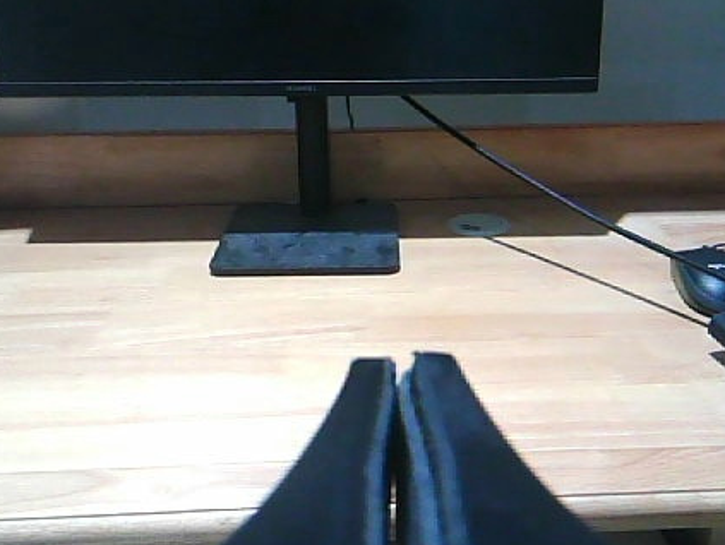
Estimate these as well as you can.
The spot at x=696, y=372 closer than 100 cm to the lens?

yes

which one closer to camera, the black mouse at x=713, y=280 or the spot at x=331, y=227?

the black mouse at x=713, y=280

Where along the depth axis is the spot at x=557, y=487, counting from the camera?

49.0 cm

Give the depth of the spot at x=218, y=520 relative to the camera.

49.7 cm

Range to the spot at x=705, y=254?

70.7 cm

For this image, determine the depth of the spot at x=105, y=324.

70.9 cm

